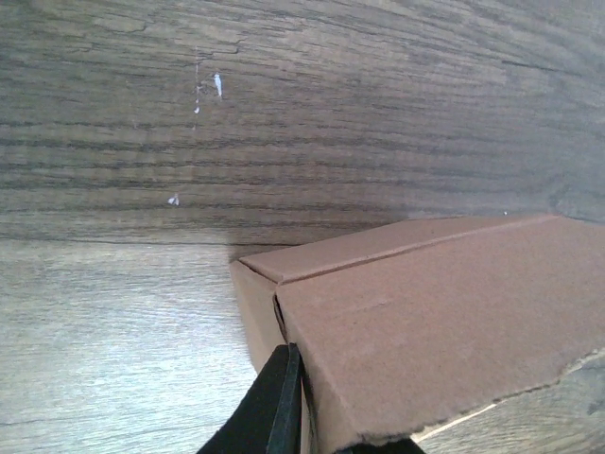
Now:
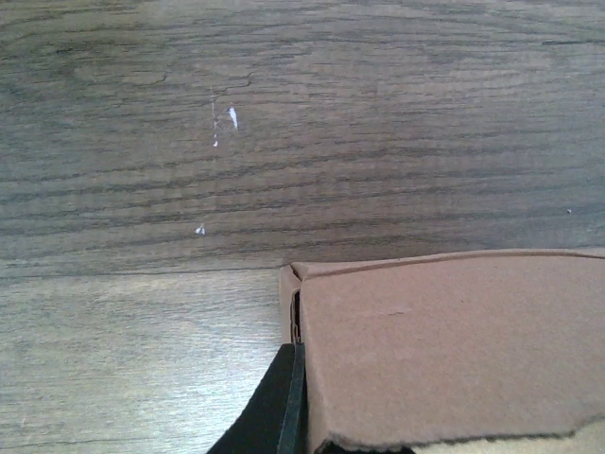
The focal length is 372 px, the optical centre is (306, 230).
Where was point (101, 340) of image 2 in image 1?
[52, 313]
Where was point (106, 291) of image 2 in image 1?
[60, 259]
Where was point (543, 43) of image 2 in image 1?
[502, 62]
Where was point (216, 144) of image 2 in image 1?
[197, 110]
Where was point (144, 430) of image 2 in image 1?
[97, 408]
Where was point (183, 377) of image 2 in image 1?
[145, 353]
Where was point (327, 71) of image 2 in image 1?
[316, 52]
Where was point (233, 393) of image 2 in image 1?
[197, 369]
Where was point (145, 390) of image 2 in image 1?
[101, 365]
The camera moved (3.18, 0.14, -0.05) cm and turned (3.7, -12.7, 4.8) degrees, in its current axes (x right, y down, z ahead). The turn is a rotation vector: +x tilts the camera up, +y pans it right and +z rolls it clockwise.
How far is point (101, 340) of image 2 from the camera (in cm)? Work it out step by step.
Same point in image 1: (52, 313)
Lens distortion: small
Without the rotation = (52, 313) rotated by (-3.7, 12.7, -4.8) degrees = (163, 344)
Disparity in x = 163 - 101 = 62 px
Pixels from centre = 163 - 306 = -143 px
Depth = (focal length × move right - pixels from centre × move ahead) / disparity = (372 × 3.18 - (-143) × (-0.05)) / 62 = (1182.96 - 7.15) / 62 = 1175.81 / 62 = 19.0 cm
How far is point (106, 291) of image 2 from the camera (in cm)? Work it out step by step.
Same point in image 1: (60, 259)
Lens distortion: small
Without the rotation = (60, 259) rotated by (-3.7, 12.7, -4.8) degrees = (167, 294)
Disparity in x = 167 - 106 = 61 px
Pixels from centre = 167 - 306 = -139 px
Depth = (focal length × move right - pixels from centre × move ahead) / disparity = (372 × 3.18 - (-139) × (-0.05)) / 61 = (1182.96 - 6.95) / 61 = 1176.01 / 61 = 19.3 cm
